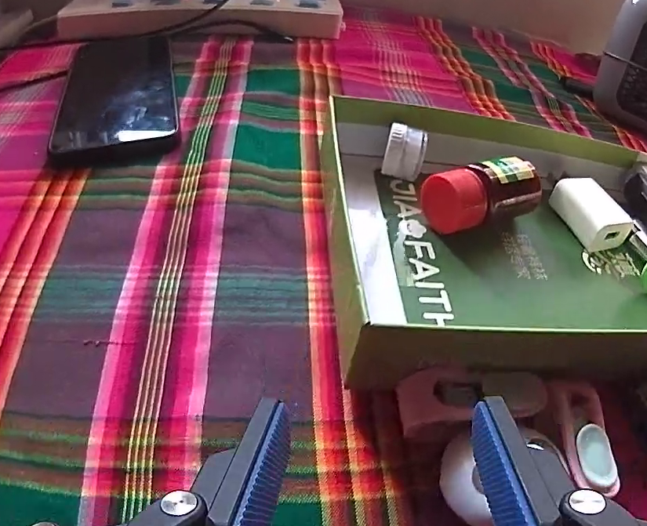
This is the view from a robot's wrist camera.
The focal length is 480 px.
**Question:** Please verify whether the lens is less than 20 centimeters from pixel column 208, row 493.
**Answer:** Yes.

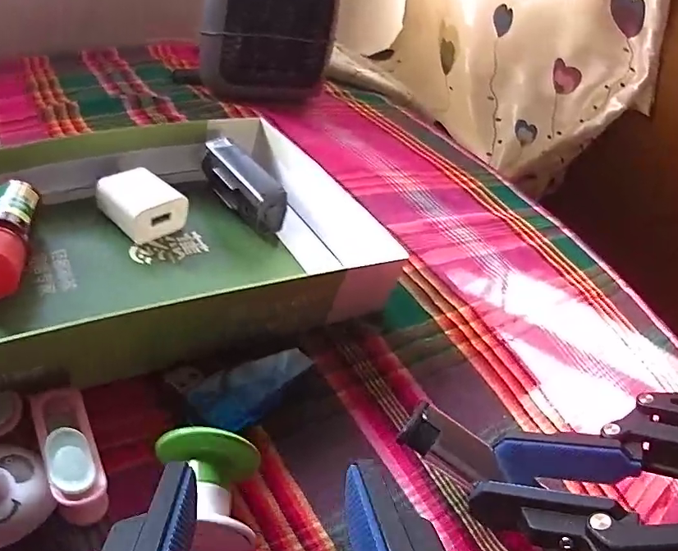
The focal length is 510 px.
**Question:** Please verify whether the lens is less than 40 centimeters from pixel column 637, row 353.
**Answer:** Yes.

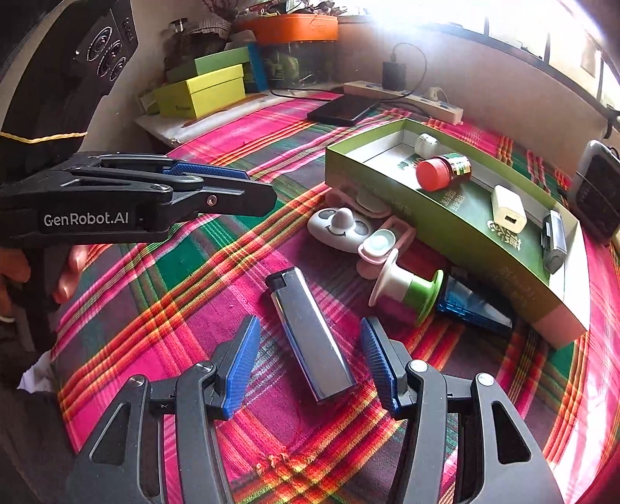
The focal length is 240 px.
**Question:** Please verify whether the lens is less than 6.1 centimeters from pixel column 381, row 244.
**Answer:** No.

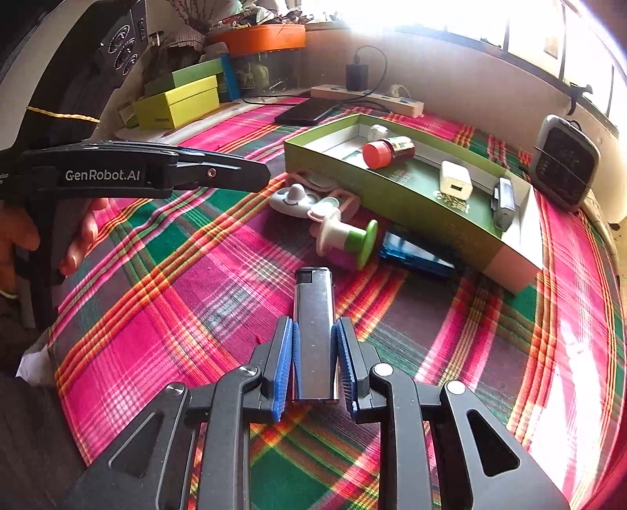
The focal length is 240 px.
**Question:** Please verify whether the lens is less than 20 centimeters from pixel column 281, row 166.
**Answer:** No.

